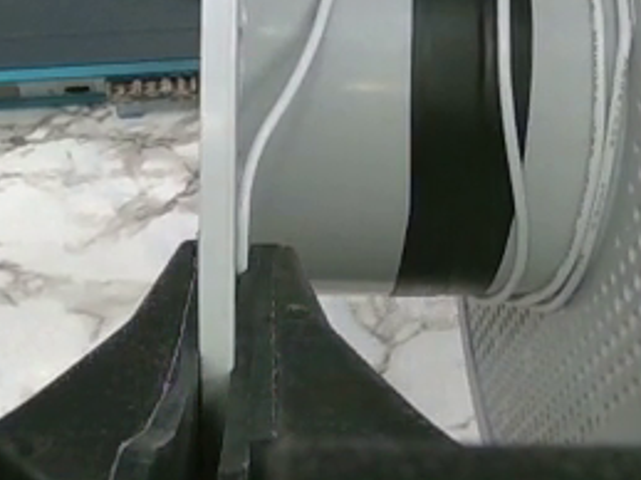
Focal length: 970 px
Depth check: which is nearer the camera, the point at (x=251, y=429) or the point at (x=28, y=6)?

I'd say the point at (x=251, y=429).

Depth check: which is nearer the camera, the point at (x=55, y=33) or the point at (x=449, y=179)?

I'd say the point at (x=449, y=179).

Depth check: which is nearer the camera, the point at (x=169, y=312) or the point at (x=13, y=350)?

I'd say the point at (x=169, y=312).

In this picture, how far from the camera is the point at (x=1, y=332)? A rough figure will do.

Its depth is about 0.45 m.

How far is it from the point at (x=251, y=429) over to the point at (x=169, y=312)? A rough figure will do.

~0.03 m

